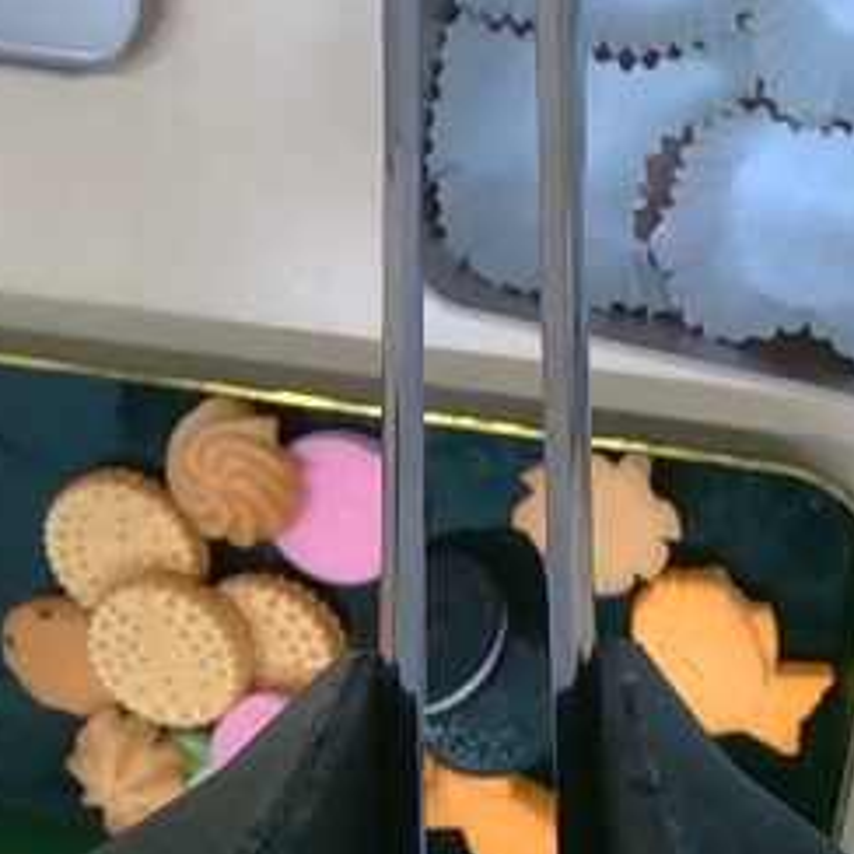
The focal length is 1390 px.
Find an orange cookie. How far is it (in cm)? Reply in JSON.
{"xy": [236, 481], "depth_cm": 36.9}
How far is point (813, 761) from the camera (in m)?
0.385
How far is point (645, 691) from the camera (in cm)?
12.6
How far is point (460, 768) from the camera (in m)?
0.388
